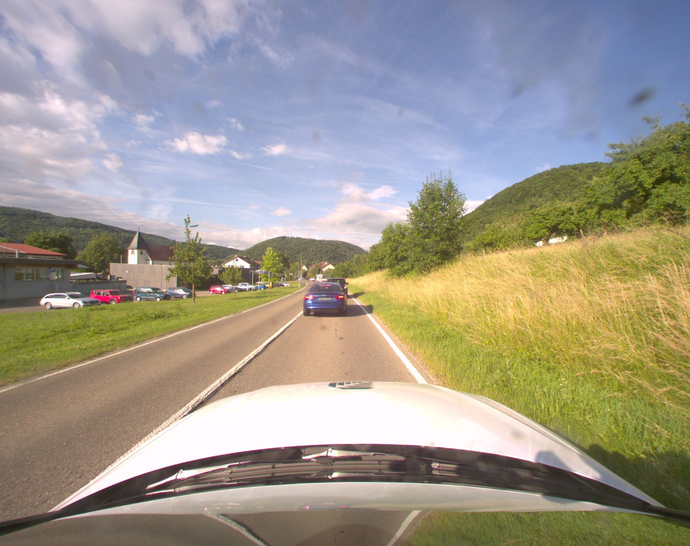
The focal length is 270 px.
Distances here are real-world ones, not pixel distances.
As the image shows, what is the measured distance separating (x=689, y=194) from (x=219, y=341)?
22232 millimetres

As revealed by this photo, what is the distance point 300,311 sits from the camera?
1291 cm

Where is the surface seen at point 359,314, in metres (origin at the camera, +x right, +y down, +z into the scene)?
(0.61, 1.76, 11.62)

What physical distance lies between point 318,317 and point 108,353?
20.7 ft

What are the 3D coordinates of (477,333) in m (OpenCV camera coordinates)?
(3.12, 1.41, 6.41)

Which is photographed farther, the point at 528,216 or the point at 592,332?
the point at 528,216

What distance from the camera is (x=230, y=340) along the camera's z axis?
681 centimetres

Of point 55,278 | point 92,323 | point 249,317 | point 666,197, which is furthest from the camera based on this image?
point 55,278

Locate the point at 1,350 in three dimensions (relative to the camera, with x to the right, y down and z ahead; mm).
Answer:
(-10062, 2251, 8071)

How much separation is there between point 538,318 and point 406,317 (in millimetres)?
4625

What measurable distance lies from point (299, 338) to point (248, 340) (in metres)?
1.26

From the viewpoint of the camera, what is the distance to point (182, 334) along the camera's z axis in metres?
7.52

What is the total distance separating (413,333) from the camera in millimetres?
6931

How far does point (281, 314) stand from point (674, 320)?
36.6 feet

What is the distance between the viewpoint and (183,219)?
22.1 m

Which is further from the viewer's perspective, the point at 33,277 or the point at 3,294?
the point at 33,277

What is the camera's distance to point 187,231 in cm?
2246

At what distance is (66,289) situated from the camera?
37729mm

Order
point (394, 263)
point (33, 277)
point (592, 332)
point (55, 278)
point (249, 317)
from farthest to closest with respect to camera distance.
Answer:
point (33, 277) > point (55, 278) > point (394, 263) > point (249, 317) > point (592, 332)

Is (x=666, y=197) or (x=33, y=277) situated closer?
(x=666, y=197)

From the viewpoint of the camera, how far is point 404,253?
26.9 meters

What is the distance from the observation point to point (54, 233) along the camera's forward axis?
3002 inches

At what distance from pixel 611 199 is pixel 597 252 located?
12.8 m
